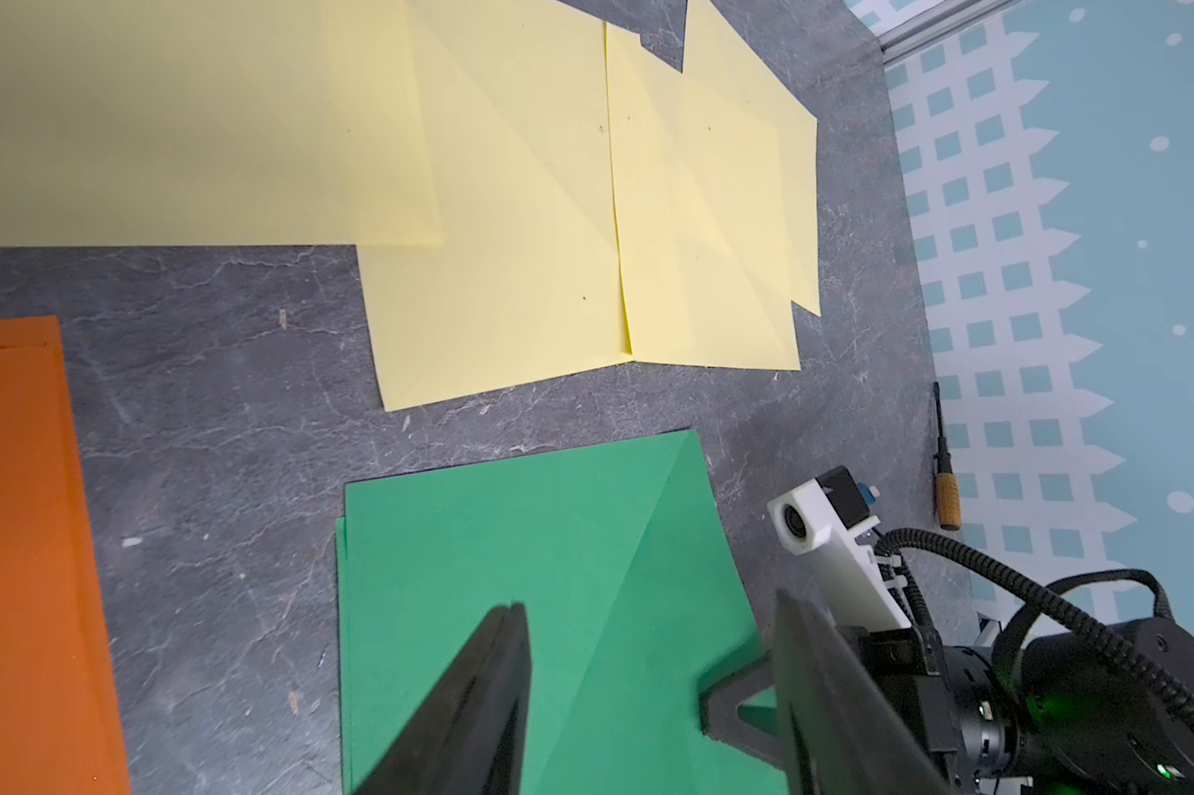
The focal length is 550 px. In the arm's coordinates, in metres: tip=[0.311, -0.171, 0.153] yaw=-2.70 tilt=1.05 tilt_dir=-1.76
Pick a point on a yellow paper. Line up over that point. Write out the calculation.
Yellow paper: pixel (496, 310)
Where the gripper would land: (352, 580)
Offset right in the image ≈ 0.044 m
Offset up in the image ≈ 0.101 m
Image right, in the arm's axes = (cos(yaw), sin(yaw)) = (cos(-2.70), sin(-2.70)) = (-0.904, -0.427)
Image up, in the arm's axes = (-sin(yaw), cos(yaw)) = (0.427, -0.904)
Move = offset right × image right + offset up × image up = 0.044 × (-0.904, -0.427) + 0.101 × (0.427, -0.904) = (0.003, -0.110) m
Goal = tip + move = (0.311, -0.171) + (0.003, -0.110) = (0.314, -0.281) m
Length of the move = √(0.003² + (-0.110)²) = 0.110 m
Already lined up (within 0.02 m)? 0.110 ≥ 0.02, so no
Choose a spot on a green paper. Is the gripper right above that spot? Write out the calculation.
Green paper: pixel (589, 533)
Where the gripper would land: (352, 580)
Offset right in the image ≈ 0.104 m
Offset up in the image ≈ 0.012 m
Image right, in the arm's axes = (cos(yaw), sin(yaw)) = (cos(-2.70), sin(-2.70)) = (-0.904, -0.427)
Image up, in the arm's axes = (-sin(yaw), cos(yaw)) = (0.427, -0.904)
Move = offset right × image right + offset up × image up = 0.104 × (-0.904, -0.427) + 0.012 × (0.427, -0.904) = (-0.089, -0.055) m
Goal = tip + move = (0.311, -0.171) + (-0.089, -0.055) = (0.222, -0.226) m
Length of the move = √((-0.089)² + (-0.055)²) = 0.105 m
Lined up (within 0.02 m)? 0.105 ≥ 0.02, so no
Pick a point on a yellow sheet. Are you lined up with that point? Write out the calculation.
Yellow sheet: pixel (710, 317)
Where the gripper would land: (352, 580)
Offset right in the image ≈ 0.197 m
Offset up in the image ≈ 0.135 m
Image right, in the arm's axes = (cos(yaw), sin(yaw)) = (cos(-2.70), sin(-2.70)) = (-0.904, -0.427)
Image up, in the arm's axes = (-sin(yaw), cos(yaw)) = (0.427, -0.904)
Move = offset right × image right + offset up × image up = 0.197 × (-0.904, -0.427) + 0.135 × (0.427, -0.904) = (-0.120, -0.206) m
Goal = tip + move = (0.311, -0.171) + (-0.120, -0.206) = (0.191, -0.377) m
Length of the move = √((-0.120)² + (-0.206)²) = 0.238 m
Lined up (within 0.02 m)? 0.238 ≥ 0.02, so no
